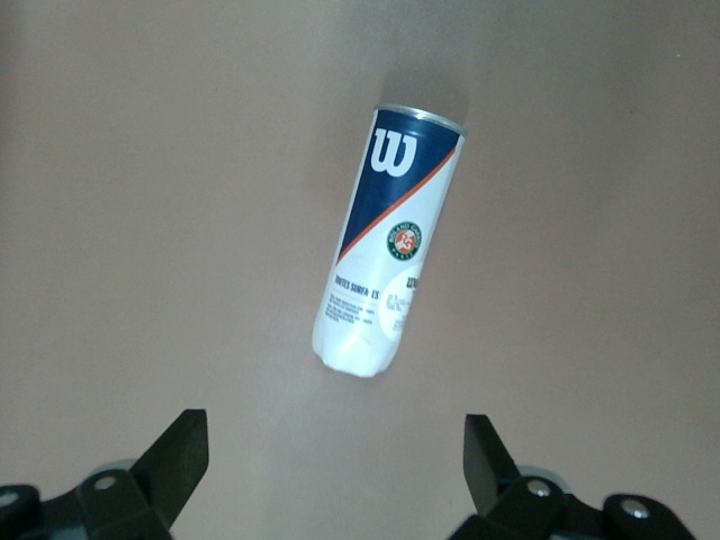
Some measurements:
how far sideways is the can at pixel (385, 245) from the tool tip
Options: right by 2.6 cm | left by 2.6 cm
right by 2.6 cm
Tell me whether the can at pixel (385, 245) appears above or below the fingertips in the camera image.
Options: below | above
above
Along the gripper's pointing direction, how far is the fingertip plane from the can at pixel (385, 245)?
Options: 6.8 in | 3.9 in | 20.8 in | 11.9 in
6.8 in
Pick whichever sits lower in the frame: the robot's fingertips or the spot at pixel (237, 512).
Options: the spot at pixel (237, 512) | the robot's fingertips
the spot at pixel (237, 512)
